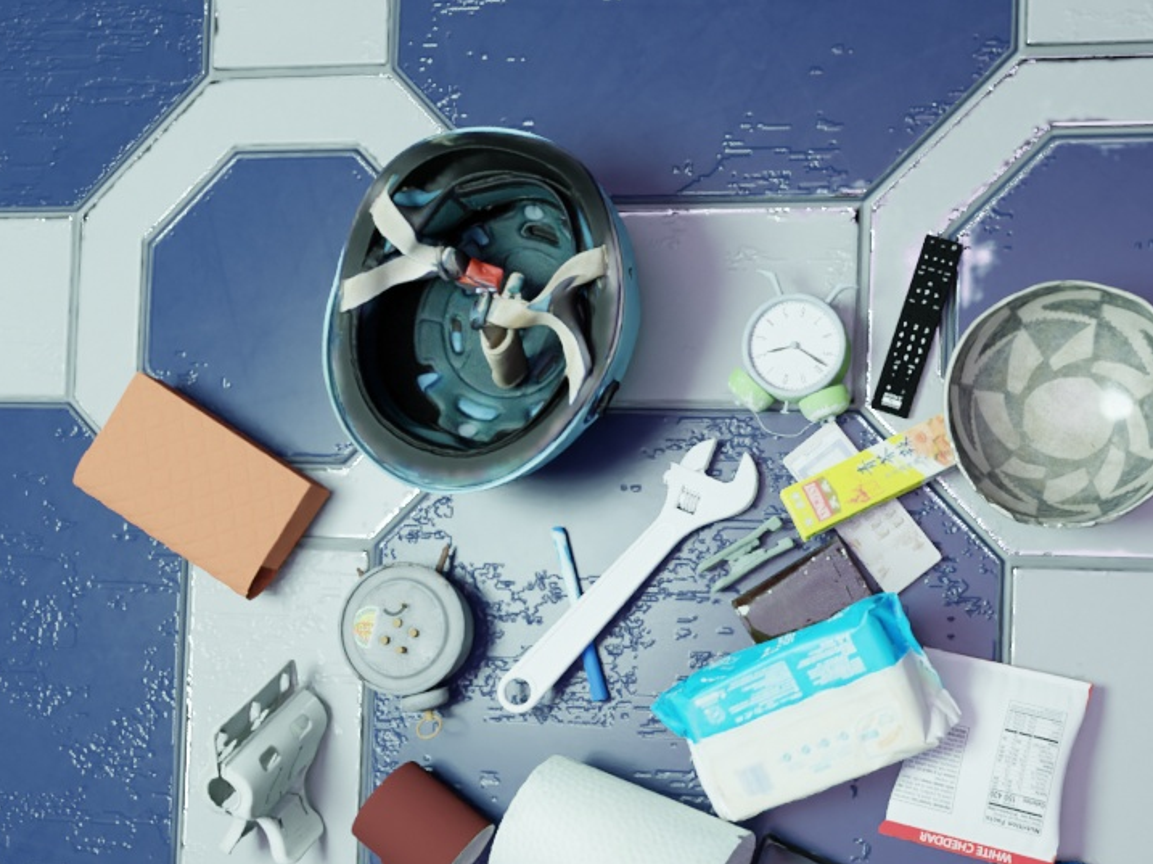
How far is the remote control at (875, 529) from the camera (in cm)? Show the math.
Edge pixels: (805, 439), (917, 580)
Actual size parallel to the image plane ≈ 13.7 cm
Apparent size = sqrt((917 - 805)^2 + (580 - 439)^2) = 180 px
Focal length ≈ 1480 px
Distance = focal length * actual size / apparent size = 1480 * 13.7 / 180 = 112.6 cm
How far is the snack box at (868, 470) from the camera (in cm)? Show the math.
Edge pixels: (788, 513), (951, 439)
Actual size parallel to the image plane ≈ 13.4 cm
Apparent size = sqrt((951 - 788)^2 + (513 - 439)^2) = 179 px
Distance = focal length * actual size / apparent size = 1480 * 13.4 / 179 = 110.8 cm
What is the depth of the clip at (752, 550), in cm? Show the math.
Edge pixels: (699, 573), (785, 517)
Actual size parallel to the image plane ≈ 7.9 cm
Apparent size = sqrt((785 - 699)^2 + (573 - 517)^2) = 103 px
Distance = focal length * actual size / apparent size = 1480 * 7.9 / 103 = 113.5 cm
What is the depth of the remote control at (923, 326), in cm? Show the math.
Edge pixels: (949, 238), (889, 414)
Actual size parallel to the image plane ≈ 14.2 cm
Apparent size = sqrt((949 - 889)^2 + (414 - 238)^2) = 186 px
Distance = focal length * actual size / apparent size = 1480 * 14.2 / 186 = 113.0 cm
